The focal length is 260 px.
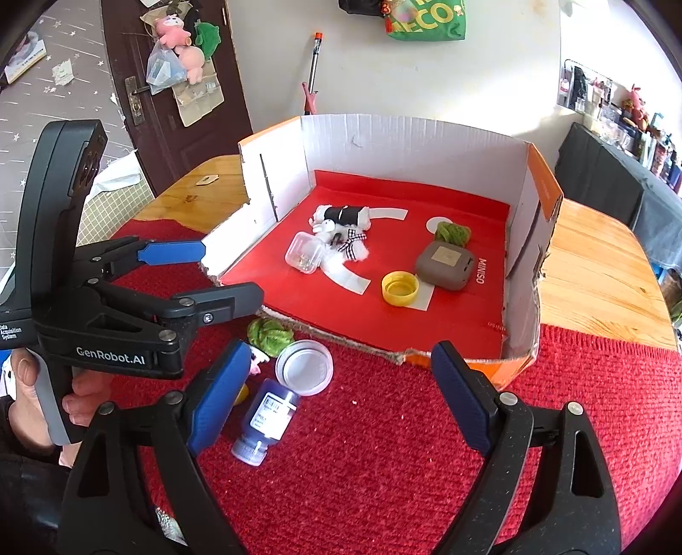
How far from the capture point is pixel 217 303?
11.7cm

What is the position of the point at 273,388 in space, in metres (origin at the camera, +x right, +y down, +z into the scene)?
(-0.041, 0.073, 0.150)

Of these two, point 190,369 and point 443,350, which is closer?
point 443,350

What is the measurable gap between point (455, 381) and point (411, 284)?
136 mm

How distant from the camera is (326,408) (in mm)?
162

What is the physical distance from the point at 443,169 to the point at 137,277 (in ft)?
1.363

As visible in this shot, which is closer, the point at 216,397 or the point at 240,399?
the point at 216,397

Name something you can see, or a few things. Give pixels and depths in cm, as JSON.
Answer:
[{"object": "red worktop cloth", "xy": [405, 448], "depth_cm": 13.6}, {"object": "purple bottle", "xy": [265, 423], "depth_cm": 13.6}, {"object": "white lid", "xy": [304, 367], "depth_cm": 18.2}]

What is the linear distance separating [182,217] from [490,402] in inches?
18.24

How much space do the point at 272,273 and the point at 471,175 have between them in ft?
0.777

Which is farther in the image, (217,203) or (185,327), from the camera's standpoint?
(217,203)

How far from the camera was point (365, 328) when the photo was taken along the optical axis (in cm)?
19.5

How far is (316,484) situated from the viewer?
0.125 metres

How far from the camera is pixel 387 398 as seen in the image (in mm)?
162

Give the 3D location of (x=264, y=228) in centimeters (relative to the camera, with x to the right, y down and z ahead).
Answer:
(-9.0, -5.3, 30.7)

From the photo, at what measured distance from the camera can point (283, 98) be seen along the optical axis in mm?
1287

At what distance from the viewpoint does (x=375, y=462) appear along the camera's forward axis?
133 mm

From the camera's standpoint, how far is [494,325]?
0.176 m
